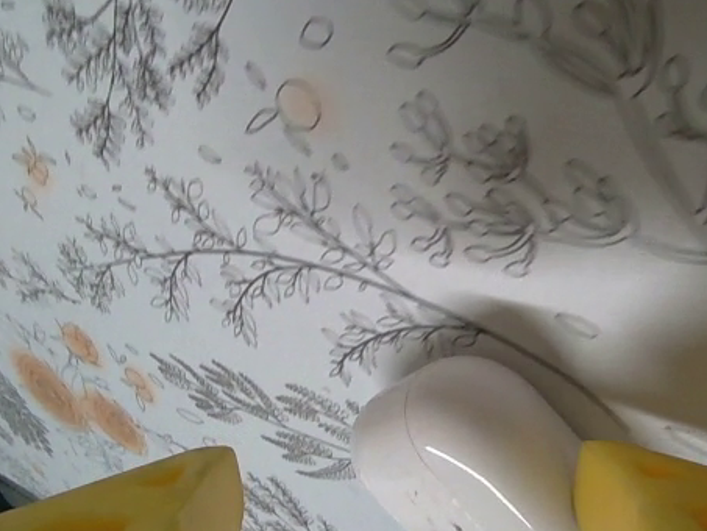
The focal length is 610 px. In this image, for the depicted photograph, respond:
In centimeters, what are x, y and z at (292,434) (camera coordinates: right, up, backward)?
(-1.6, -4.5, -16.5)

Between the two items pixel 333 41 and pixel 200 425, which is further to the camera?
pixel 200 425

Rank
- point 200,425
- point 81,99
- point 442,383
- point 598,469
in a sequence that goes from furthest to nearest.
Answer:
point 200,425 > point 81,99 > point 442,383 > point 598,469

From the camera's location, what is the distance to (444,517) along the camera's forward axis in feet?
0.357

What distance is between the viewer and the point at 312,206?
0.115 m

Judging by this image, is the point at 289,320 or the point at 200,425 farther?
the point at 200,425

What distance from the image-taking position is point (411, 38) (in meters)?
0.086

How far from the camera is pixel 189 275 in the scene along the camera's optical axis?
0.152 meters

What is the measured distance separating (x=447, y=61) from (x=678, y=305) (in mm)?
48

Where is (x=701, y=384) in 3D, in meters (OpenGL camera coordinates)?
(0.053, -0.018, -0.089)

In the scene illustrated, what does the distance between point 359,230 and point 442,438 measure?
3.9cm

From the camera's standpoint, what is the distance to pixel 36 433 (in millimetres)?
299

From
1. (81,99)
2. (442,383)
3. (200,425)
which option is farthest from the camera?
(200,425)

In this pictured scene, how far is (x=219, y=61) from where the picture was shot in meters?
0.109

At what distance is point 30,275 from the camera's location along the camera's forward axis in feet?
0.671

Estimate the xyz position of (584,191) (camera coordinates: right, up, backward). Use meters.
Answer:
(0.033, 0.010, -0.083)

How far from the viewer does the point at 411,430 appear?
105 millimetres

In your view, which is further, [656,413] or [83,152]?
[83,152]

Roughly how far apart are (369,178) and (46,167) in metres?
0.102

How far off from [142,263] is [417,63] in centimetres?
10.1

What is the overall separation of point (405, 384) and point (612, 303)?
39 mm

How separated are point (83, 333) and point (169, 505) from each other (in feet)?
0.478

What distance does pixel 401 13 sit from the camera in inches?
3.33
